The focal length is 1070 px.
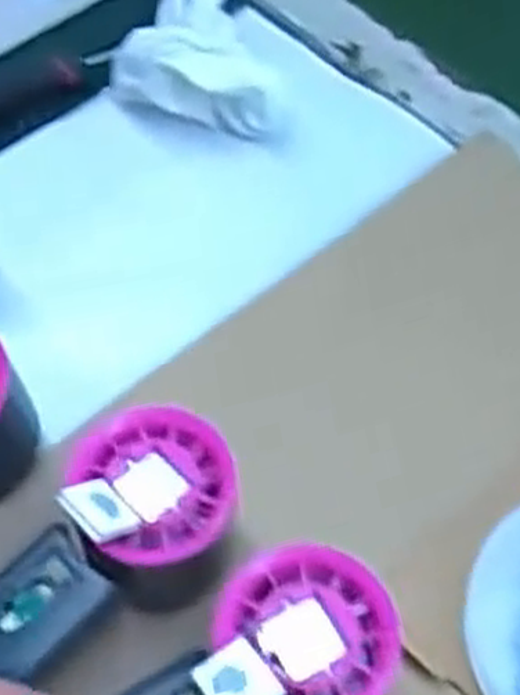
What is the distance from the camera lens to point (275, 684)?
328 millimetres

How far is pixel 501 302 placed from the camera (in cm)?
67.1

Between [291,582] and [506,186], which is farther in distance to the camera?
[506,186]

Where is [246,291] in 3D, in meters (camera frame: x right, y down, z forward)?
(-0.006, -0.025, 0.475)

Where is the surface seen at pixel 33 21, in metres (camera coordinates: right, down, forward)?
(-0.122, -0.176, 0.568)

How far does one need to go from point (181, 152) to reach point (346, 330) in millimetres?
190

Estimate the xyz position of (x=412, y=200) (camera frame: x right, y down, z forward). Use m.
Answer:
(0.087, -0.084, 0.612)

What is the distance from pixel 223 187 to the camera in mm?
509

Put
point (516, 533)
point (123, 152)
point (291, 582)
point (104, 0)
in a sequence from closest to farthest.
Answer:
point (291, 582)
point (516, 533)
point (123, 152)
point (104, 0)

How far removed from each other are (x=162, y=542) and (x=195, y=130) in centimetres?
23.9

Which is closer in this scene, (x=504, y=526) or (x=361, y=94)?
(x=504, y=526)

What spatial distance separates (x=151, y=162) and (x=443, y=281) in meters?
0.219

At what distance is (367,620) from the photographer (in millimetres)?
348

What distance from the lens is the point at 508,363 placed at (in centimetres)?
69.4

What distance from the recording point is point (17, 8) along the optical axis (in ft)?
1.880

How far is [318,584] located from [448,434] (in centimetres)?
38.1

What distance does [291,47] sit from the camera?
1.840 ft

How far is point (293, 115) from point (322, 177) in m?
0.043

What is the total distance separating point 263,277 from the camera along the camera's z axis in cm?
47.8

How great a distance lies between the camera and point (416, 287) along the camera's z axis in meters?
0.656

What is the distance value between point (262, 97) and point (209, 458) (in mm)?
195

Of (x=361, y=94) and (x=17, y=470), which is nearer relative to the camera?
(x=17, y=470)

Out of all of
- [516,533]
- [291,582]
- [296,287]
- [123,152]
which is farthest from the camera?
[296,287]
